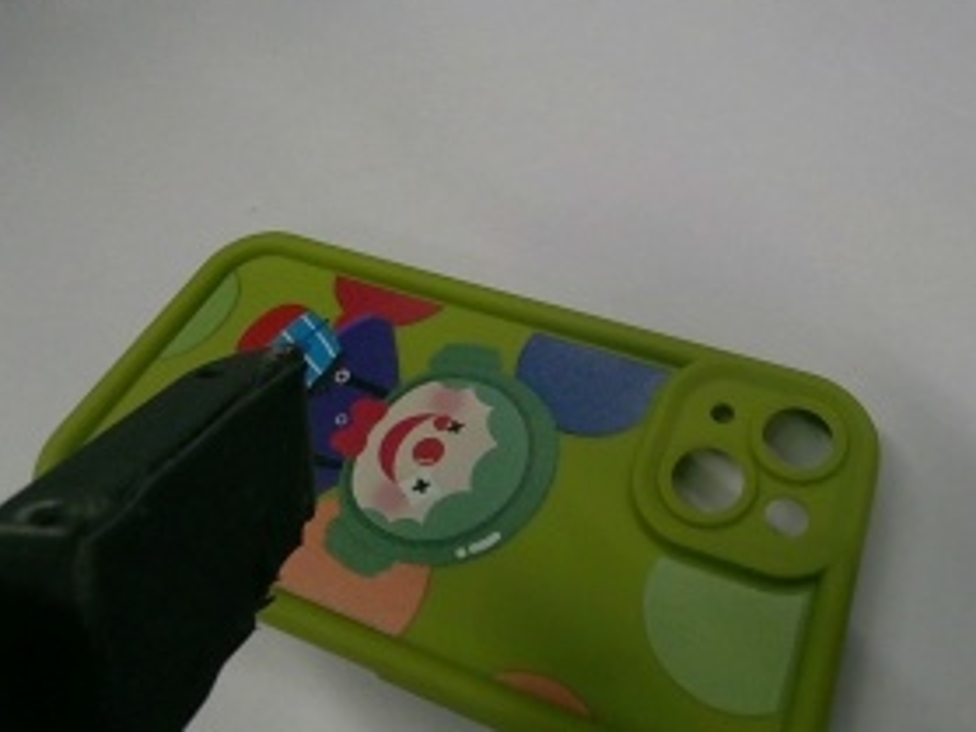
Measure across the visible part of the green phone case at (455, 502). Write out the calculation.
True span: about 7.7 cm
Edge pixels: (406, 687), (511, 295)
Span in the image = sqrt((511 - 406)^2 + (687 - 295)^2) = 406 px
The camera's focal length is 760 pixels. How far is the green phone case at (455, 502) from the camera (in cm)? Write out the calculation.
Depth = focal length * true span / span in the image = 760 * 7.7 / 406 = 14.4 cm
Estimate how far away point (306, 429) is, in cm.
8.3
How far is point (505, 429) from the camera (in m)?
0.145
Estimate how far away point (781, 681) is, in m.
0.115
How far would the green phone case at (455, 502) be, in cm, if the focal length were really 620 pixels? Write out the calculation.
Depth = focal length * true span / span in the image = 620 * 7.7 / 406 = 11.8 cm
